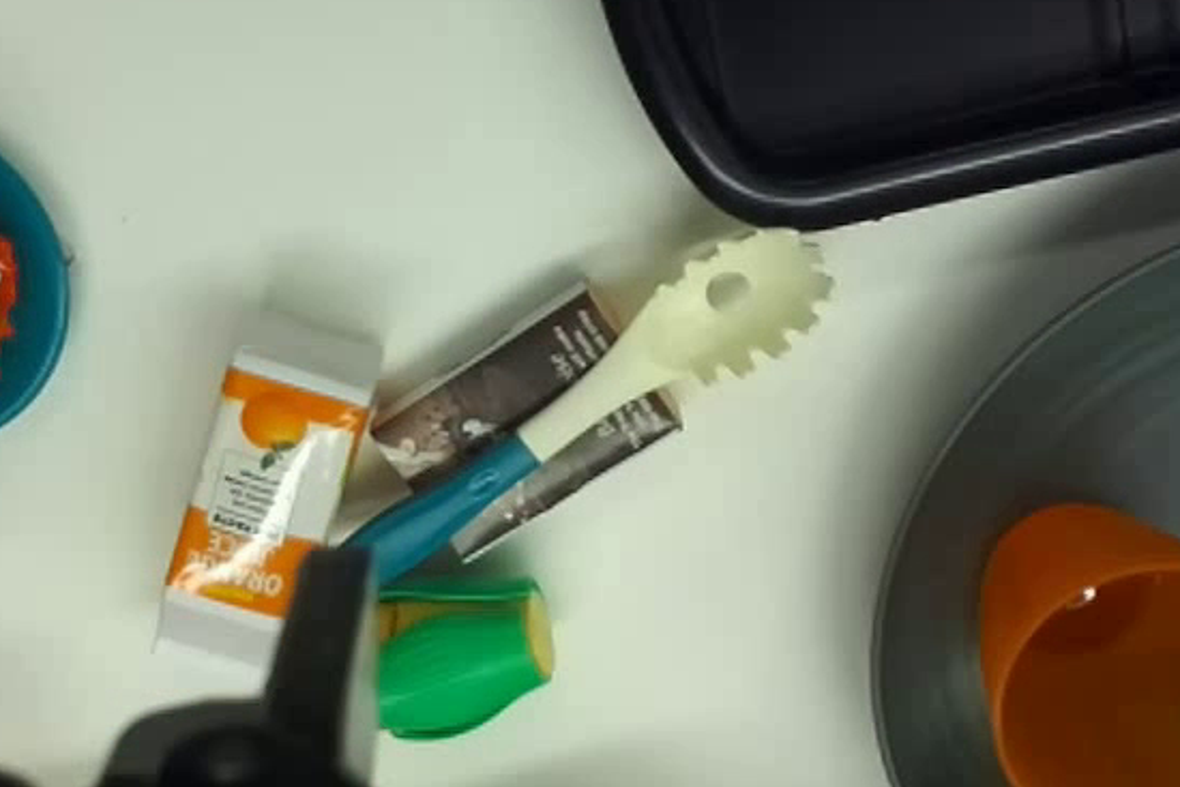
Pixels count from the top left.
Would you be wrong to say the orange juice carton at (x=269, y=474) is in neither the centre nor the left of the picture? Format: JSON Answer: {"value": "yes"}
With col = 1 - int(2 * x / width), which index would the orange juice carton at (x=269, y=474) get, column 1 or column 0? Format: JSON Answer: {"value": "column 1"}
